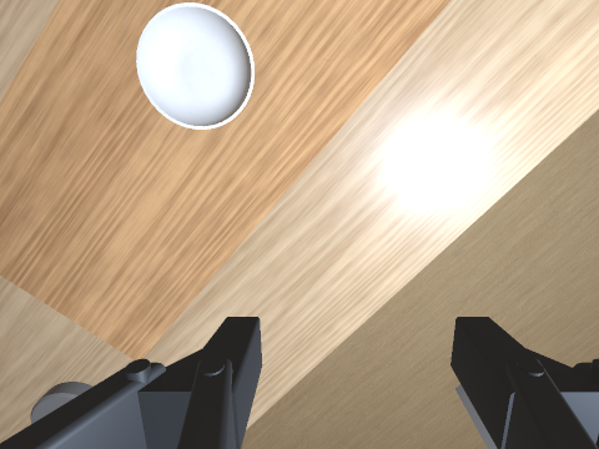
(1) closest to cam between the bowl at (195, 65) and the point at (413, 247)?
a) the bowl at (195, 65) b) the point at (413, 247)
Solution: a)
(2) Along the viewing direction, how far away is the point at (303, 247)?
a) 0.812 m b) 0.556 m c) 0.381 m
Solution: c)
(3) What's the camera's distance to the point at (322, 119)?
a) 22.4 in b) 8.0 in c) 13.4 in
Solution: c)
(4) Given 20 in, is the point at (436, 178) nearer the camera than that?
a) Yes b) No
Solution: a)
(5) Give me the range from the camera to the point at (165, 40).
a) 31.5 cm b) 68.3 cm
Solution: a)
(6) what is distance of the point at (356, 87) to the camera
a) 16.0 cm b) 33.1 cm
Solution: b)
